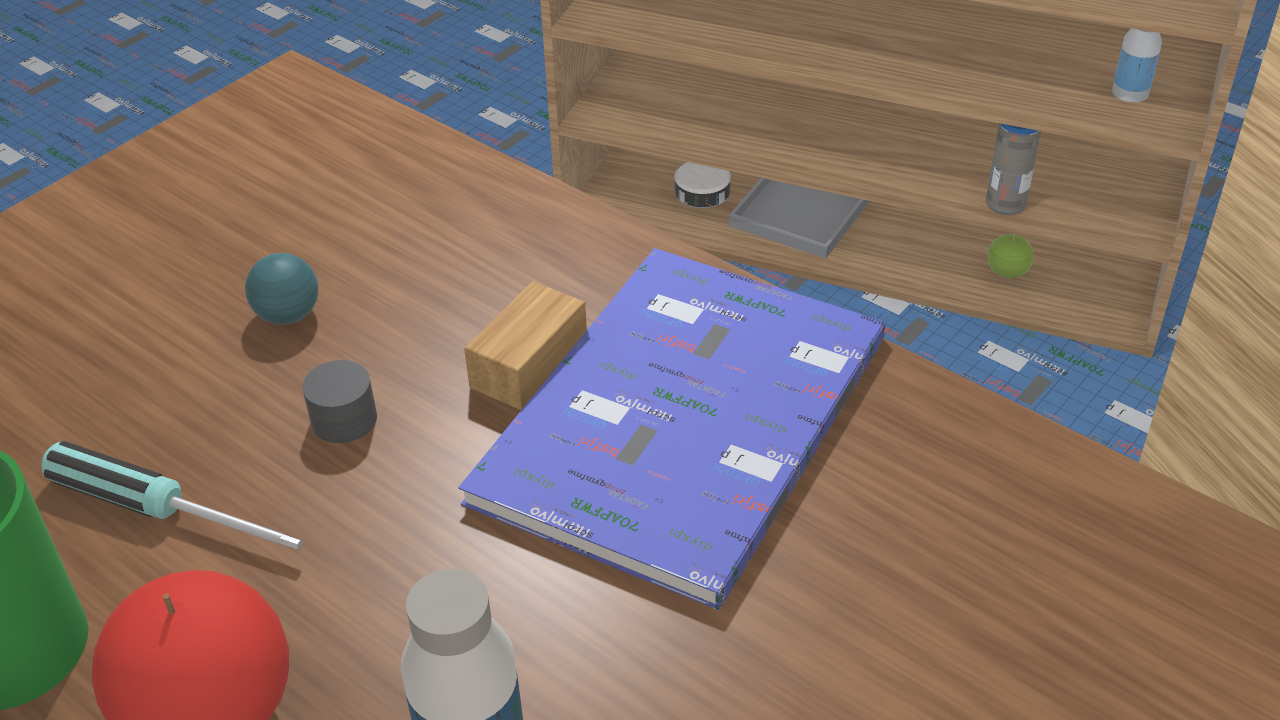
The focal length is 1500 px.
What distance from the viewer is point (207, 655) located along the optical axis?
0.595 meters

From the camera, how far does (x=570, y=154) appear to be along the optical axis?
220.8cm

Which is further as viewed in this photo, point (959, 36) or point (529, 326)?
point (959, 36)

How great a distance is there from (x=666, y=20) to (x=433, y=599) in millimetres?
1590

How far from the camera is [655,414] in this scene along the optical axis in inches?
30.08

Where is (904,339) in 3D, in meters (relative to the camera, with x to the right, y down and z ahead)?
(0.362, -0.028, 2.052)

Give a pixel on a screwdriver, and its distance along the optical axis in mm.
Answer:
(135,488), 725 mm

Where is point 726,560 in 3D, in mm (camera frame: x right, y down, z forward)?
(40, 93, 694)

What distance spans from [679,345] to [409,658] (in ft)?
0.952

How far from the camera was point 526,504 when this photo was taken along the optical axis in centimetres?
72.2

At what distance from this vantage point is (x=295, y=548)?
0.707 m

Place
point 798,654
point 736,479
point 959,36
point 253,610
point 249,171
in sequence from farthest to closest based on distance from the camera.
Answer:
point 959,36, point 249,171, point 736,479, point 798,654, point 253,610

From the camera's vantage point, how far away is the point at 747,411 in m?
0.764

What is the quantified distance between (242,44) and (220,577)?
218.2cm

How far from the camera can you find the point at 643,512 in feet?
2.350

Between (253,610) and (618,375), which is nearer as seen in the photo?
(253,610)

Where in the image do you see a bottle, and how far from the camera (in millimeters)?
(457, 653), 545 millimeters

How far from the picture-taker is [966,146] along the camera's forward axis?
2.082 metres

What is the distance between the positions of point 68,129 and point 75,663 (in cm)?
198.2
